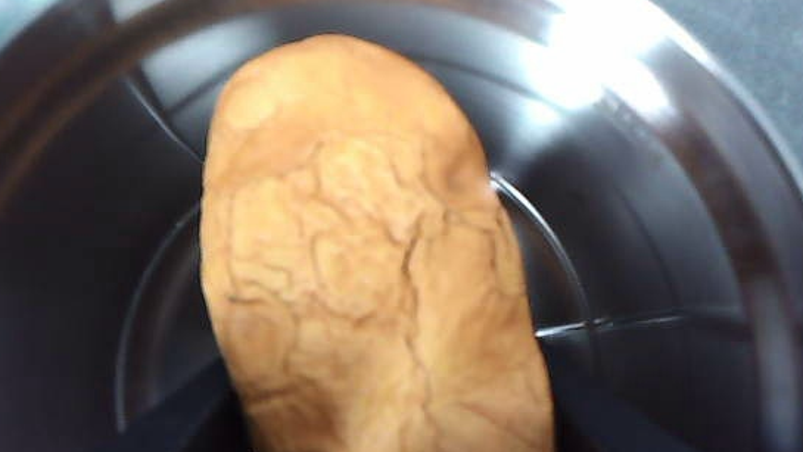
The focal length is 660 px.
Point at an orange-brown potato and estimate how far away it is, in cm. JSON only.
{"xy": [361, 302], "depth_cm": 9.6}
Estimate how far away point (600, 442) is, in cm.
8.3
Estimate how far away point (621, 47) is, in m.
0.120
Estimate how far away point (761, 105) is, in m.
0.254
